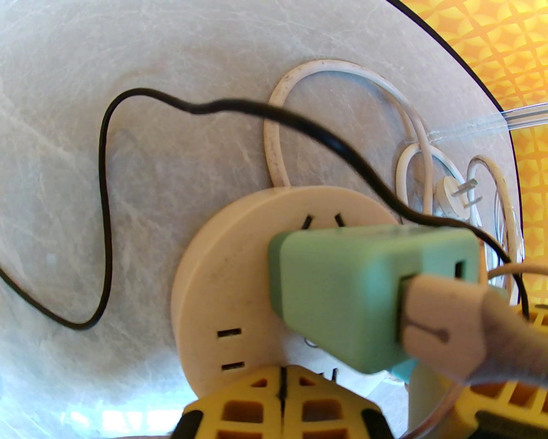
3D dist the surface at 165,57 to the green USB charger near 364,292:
12.4 centimeters
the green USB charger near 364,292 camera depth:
4.7 centimeters
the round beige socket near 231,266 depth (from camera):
8.2 centimeters
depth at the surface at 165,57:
10.5 centimeters
